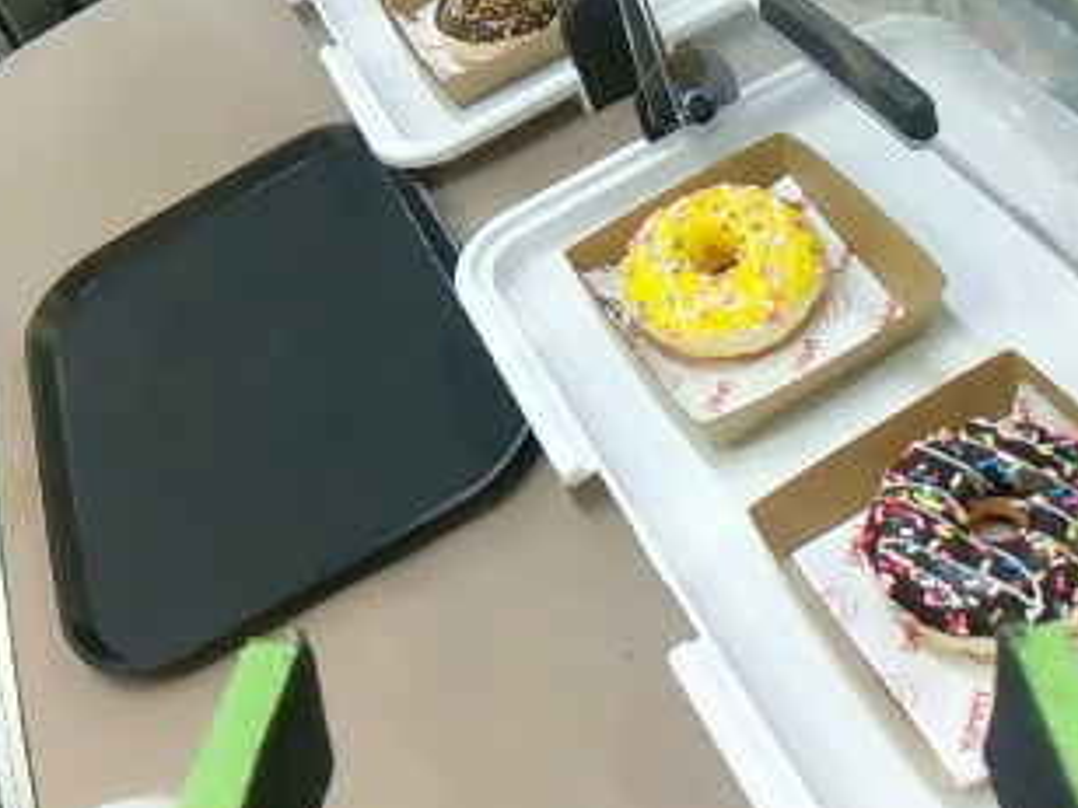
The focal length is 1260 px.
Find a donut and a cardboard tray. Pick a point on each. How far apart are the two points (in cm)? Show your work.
Donut: at (726, 264), depth ≈ 58.5 cm
Cardboard tray: at (873, 236), depth ≈ 56.8 cm
Gap across the image ≈ 6.7 cm
Depth gap = 58.5 − 56.8 = 1.7 cm
Straight-line distance = √(gap across the image² + depth gap²) = √(6.7² + 1.7²) = 6.9 cm
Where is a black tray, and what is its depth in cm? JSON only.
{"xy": [267, 393], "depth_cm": 65.3}
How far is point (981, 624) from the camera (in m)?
0.410
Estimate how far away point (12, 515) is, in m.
0.652
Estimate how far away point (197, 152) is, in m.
0.843
